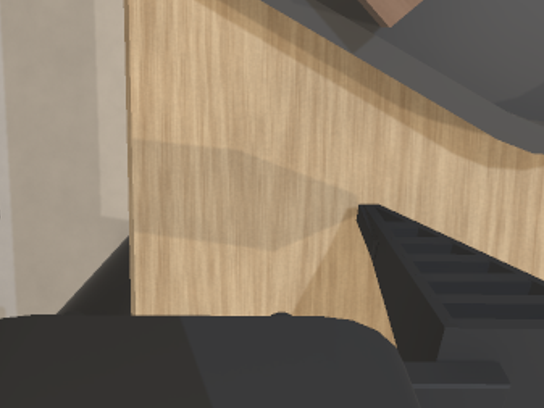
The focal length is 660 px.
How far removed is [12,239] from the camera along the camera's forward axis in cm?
105.3

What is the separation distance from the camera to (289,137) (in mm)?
176

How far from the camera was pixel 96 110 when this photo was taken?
3.229ft

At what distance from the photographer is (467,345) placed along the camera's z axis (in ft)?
0.417

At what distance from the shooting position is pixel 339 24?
0.155 m

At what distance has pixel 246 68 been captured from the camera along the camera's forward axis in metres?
0.172

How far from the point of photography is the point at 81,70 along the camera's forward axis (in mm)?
969
